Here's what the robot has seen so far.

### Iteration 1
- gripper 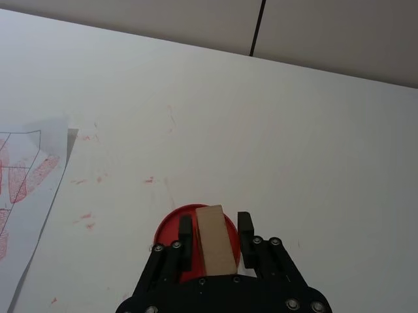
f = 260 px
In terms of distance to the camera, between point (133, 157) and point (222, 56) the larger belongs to point (222, 56).
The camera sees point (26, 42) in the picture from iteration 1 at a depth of 0.317 meters.
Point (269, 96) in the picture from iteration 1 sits 0.301 meters from the camera.

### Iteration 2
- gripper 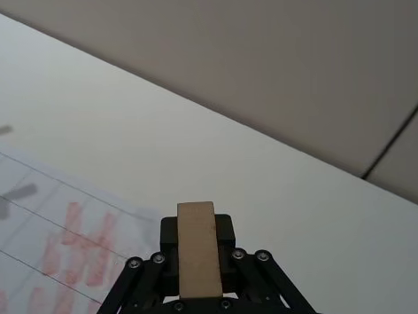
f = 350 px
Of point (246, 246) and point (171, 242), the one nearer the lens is point (171, 242).
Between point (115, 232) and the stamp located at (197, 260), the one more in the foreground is the stamp located at (197, 260).
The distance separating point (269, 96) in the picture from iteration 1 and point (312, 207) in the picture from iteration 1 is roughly 0.140 meters.
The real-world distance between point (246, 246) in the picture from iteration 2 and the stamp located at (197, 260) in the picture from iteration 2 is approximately 0.175 meters.
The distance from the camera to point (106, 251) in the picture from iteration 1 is 0.188 meters.
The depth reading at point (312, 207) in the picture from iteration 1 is 0.225 meters.
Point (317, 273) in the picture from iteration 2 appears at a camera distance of 0.311 meters.
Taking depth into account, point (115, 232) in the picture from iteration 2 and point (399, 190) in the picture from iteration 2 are 0.295 meters apart.
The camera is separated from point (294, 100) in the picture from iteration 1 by 0.302 meters.
